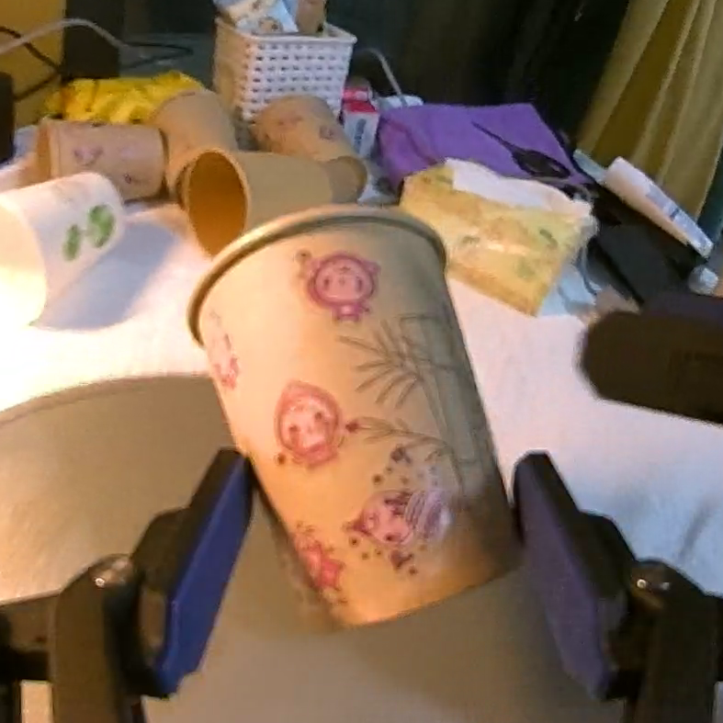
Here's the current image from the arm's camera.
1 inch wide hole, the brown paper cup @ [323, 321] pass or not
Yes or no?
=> No.
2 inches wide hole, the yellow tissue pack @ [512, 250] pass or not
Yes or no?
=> No.
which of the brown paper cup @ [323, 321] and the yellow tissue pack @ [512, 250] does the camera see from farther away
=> The yellow tissue pack.
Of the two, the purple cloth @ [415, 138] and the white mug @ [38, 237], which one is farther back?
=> The purple cloth.
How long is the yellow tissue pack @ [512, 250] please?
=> About 5 inches.
